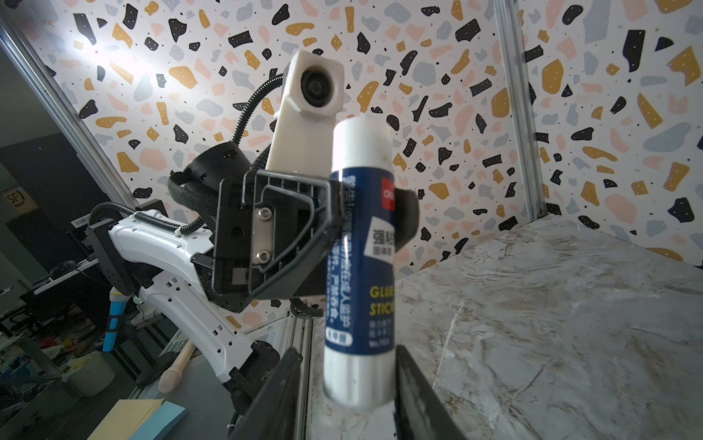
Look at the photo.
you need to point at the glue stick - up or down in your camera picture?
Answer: up
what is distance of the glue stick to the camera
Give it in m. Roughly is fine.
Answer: 0.08
